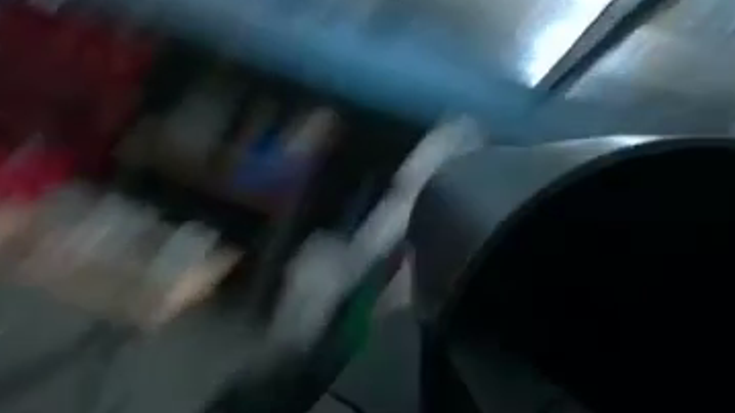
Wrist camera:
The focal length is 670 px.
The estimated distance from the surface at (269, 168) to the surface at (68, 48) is 1.30 meters.
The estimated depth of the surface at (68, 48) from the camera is 3.76 meters.
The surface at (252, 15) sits 3.75 meters from the camera.
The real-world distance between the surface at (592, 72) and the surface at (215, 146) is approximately 2.09 meters.
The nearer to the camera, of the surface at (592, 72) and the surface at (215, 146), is the surface at (592, 72).
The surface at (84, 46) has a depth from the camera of 3.77 meters.
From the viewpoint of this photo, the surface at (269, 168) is 3.86 meters away.
